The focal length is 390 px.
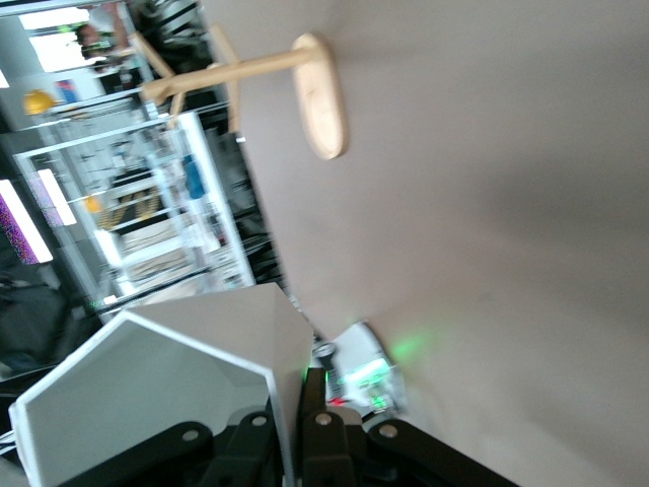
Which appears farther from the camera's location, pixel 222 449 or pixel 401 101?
pixel 401 101

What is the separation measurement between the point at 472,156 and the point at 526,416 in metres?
0.369

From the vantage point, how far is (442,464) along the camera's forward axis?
0.311 ft

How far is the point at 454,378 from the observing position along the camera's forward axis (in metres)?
0.688

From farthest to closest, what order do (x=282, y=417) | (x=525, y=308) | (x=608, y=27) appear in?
(x=525, y=308), (x=608, y=27), (x=282, y=417)

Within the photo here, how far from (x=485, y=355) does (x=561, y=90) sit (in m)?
0.387

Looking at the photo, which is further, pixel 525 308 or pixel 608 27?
pixel 525 308

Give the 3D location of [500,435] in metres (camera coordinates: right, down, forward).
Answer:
(0.278, 0.305, 0.623)

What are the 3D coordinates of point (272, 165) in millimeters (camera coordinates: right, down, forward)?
(-170, -246, 1218)

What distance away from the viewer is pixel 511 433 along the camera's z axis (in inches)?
23.26

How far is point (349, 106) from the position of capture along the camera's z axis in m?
0.660

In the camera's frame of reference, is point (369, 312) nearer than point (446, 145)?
No

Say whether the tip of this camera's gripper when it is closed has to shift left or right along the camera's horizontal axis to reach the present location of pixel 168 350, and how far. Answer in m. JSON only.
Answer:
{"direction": "left", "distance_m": 0.057}

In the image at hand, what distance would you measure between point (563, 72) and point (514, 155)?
0.092m

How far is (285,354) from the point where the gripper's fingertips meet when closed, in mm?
35

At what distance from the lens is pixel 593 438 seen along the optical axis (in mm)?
445

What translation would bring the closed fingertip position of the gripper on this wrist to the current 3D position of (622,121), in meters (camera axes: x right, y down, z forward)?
(0.235, -0.154, 0.132)

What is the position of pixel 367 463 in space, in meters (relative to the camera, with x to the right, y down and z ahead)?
(0.011, 0.060, 0.107)

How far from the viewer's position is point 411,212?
614 millimetres

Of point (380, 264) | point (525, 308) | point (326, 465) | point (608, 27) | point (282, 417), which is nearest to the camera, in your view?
point (326, 465)

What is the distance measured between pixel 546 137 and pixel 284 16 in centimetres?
59.3

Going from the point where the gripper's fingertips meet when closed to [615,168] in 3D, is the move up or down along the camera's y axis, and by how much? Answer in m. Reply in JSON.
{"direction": "up", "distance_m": 0.121}

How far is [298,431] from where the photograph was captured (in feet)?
0.409

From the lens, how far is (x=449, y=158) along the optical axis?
0.486 m

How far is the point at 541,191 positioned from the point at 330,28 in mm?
428

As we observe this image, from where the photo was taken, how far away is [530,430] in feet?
1.793
